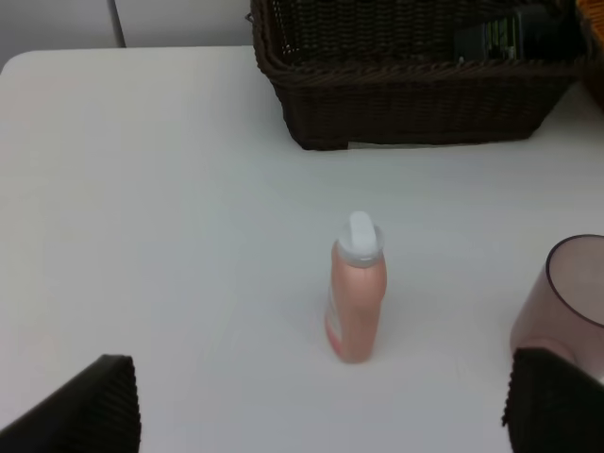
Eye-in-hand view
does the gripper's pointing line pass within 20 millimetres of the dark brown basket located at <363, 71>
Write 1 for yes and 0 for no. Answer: 0
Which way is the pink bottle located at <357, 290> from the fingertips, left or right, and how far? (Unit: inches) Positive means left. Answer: -1.1
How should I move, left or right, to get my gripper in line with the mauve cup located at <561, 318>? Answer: right
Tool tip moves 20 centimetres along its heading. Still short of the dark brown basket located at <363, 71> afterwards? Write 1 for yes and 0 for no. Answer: 1
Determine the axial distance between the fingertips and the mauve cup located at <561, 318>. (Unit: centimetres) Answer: 18.4
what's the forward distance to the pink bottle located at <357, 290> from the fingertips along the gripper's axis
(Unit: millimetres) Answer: 197
